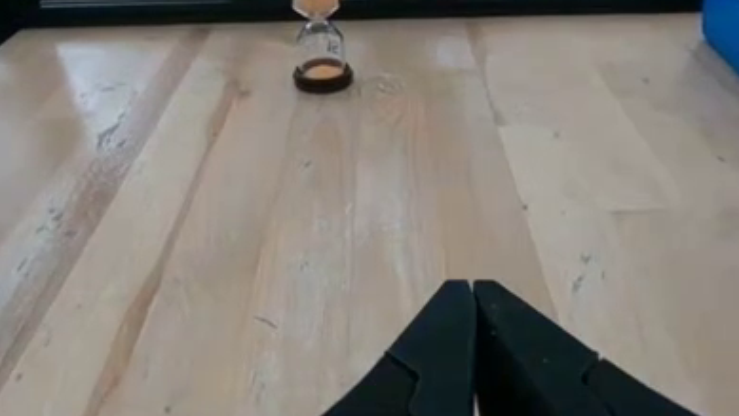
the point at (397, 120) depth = 17 inches
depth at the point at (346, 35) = 22 inches
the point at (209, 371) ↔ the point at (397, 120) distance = 9 inches
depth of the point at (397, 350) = 3 inches
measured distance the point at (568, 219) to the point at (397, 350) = 11 inches
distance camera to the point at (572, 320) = 11 inches
